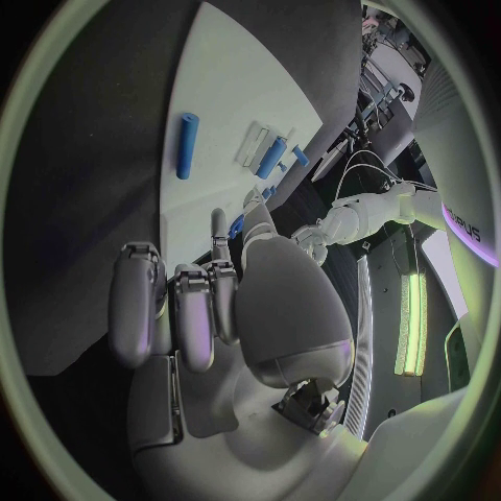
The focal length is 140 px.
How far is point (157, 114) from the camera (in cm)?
7.3
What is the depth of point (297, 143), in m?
0.279
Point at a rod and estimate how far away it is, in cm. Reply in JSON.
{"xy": [186, 144], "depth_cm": 9.6}
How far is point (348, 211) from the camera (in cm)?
31.9
